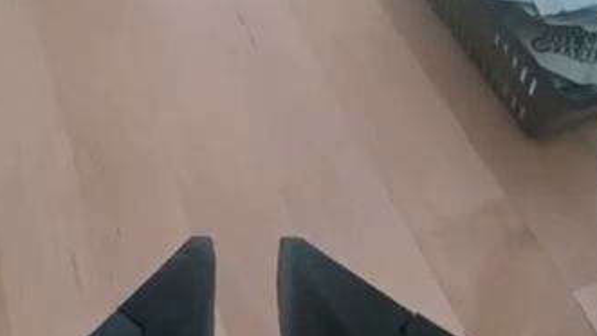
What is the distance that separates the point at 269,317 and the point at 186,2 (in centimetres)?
19.5

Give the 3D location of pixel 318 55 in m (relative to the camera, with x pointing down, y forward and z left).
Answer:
(-0.061, 0.328, -0.009)

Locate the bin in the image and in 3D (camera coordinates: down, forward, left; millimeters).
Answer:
[552,87], at (-31, 253, -98)

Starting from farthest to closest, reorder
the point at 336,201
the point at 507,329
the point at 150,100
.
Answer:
the point at 150,100, the point at 336,201, the point at 507,329

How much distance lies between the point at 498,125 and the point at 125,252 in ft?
0.624

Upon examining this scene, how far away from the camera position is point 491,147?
30.1 cm

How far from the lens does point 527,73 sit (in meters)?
0.270

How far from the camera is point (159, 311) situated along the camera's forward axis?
0.071 meters

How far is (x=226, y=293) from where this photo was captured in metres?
0.262

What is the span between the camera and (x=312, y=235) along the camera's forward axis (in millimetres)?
277

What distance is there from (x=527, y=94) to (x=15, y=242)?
247 mm

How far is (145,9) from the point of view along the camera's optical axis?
0.345 meters

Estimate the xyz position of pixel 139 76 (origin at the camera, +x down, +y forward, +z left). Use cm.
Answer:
(-5.1, 32.1, 8.9)

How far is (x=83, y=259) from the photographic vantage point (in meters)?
0.269

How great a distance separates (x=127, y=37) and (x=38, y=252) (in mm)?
138

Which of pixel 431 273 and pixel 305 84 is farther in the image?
pixel 305 84

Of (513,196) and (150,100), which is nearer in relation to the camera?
(513,196)

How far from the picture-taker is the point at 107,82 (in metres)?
0.320
